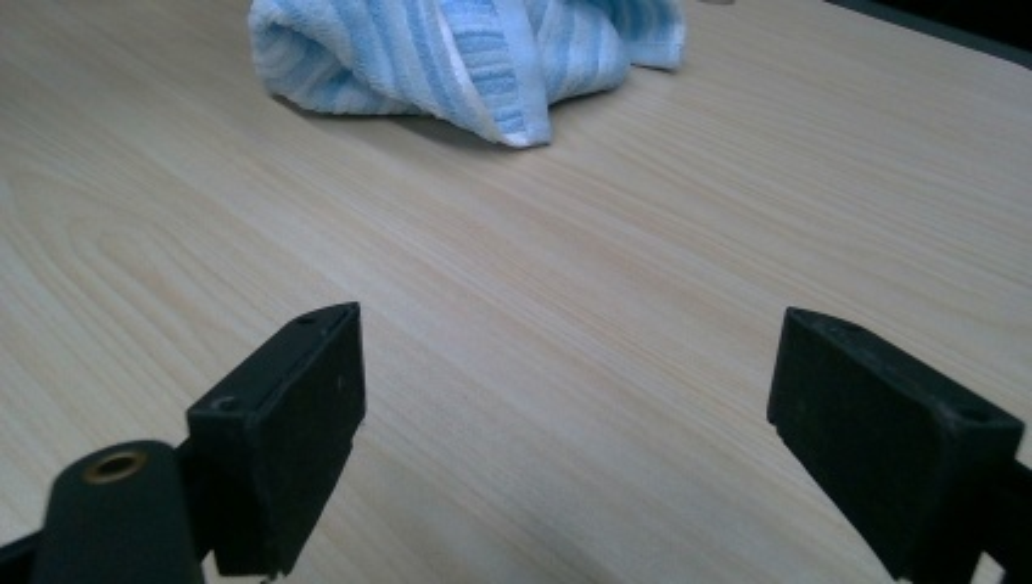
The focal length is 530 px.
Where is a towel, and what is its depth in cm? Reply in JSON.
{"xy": [470, 62], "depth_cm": 22.8}
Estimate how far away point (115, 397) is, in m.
0.14
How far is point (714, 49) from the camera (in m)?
0.35
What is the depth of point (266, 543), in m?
0.07
